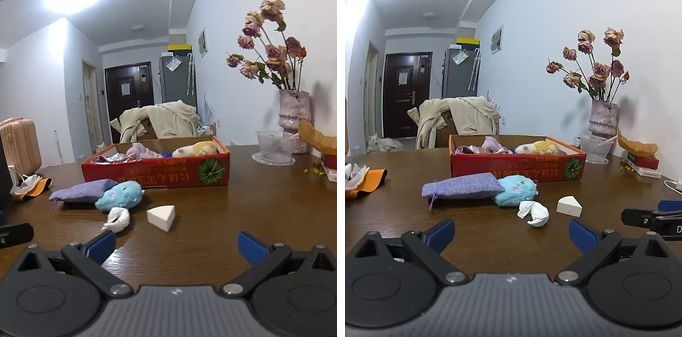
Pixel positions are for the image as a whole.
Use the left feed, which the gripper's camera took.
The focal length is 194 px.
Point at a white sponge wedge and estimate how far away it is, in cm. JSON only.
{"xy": [161, 216], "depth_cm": 27.7}
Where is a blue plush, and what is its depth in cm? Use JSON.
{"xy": [121, 196], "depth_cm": 32.1}
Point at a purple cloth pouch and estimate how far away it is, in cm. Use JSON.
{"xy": [81, 191], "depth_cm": 33.9}
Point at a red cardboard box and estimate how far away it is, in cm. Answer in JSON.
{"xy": [156, 174], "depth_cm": 39.7}
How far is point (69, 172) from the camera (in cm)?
59.9
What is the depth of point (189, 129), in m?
1.18
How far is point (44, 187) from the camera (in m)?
0.45
